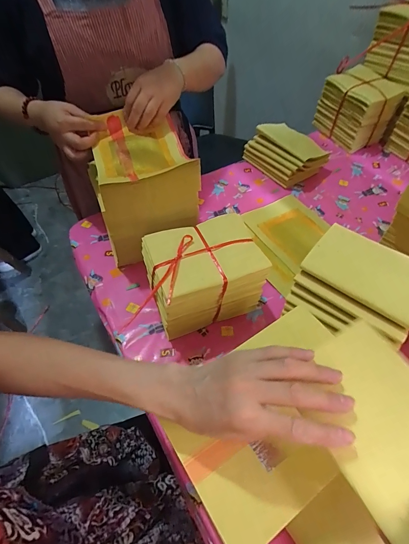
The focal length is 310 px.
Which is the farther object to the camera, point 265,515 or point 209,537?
point 209,537

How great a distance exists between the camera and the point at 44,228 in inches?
72.01

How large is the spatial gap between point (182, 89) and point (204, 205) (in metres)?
0.236

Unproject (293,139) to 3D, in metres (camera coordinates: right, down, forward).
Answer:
(0.220, -0.328, 0.768)

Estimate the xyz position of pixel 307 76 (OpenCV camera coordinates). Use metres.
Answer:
(0.544, -1.036, 1.640)

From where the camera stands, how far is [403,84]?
0.767 metres

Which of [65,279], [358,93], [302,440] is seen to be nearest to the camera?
[302,440]

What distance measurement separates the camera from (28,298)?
148.0 centimetres

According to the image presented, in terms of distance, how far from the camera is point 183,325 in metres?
0.490

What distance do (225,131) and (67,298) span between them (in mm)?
1233

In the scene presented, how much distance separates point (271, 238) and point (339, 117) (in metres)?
0.426

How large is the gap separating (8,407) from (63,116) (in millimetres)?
1069

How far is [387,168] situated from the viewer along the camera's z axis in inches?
30.99

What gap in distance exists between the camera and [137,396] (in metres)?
0.294

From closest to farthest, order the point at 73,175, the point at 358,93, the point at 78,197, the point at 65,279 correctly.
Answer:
the point at 358,93
the point at 73,175
the point at 78,197
the point at 65,279

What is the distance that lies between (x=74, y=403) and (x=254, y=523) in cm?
105.6

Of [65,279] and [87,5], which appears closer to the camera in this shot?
[87,5]

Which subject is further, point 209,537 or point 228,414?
point 209,537

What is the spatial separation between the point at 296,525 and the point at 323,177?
2.309 ft

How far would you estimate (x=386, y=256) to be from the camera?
45.5 centimetres

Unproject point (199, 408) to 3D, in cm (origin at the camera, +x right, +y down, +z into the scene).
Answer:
(-0.4, 11.6, 26.5)

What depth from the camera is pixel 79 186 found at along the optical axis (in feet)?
2.987

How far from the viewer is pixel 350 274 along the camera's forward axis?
44.6cm
